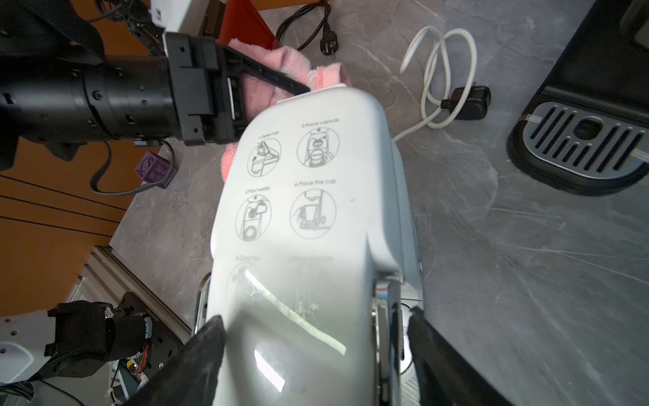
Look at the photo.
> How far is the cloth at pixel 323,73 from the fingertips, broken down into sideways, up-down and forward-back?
Looks like 3 millimetres to the right, 90 millimetres up and 158 millimetres forward.
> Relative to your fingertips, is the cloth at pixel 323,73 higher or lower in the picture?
In the picture, the cloth at pixel 323,73 appears higher than the fingertips.
